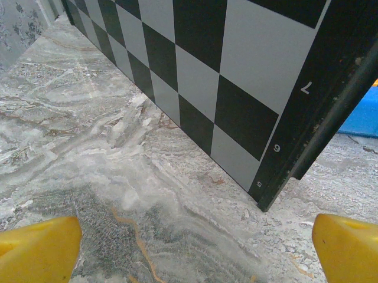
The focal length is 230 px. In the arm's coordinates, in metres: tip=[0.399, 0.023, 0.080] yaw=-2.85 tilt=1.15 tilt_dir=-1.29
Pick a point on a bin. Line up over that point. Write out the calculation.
Bin: pixel (361, 118)
Spot straight below the gripper: (193, 265)
Error right in the picture ≈ 0.124 m
Error up in the picture ≈ 0.090 m
Picture right, in the arm's axes = (cos(yaw), sin(yaw)) = (cos(-2.85), sin(-2.85)) = (-0.958, -0.287)
Picture up, in the arm's axes = (-sin(yaw), cos(yaw)) = (0.287, -0.958)
Move = error right * picture right + error up * picture up = 0.124 * (-0.958, -0.287) + 0.090 * (0.287, -0.958) = (-0.093, -0.122) m
New position = tip + move = (0.399, 0.023) + (-0.093, -0.122) = (0.306, -0.099) m
Length of the move = sqrt((-0.093)^2 + (-0.122)^2) = 0.153 m
Lined up to begin with (within 0.02 m)? 0.153 >= 0.02, so no
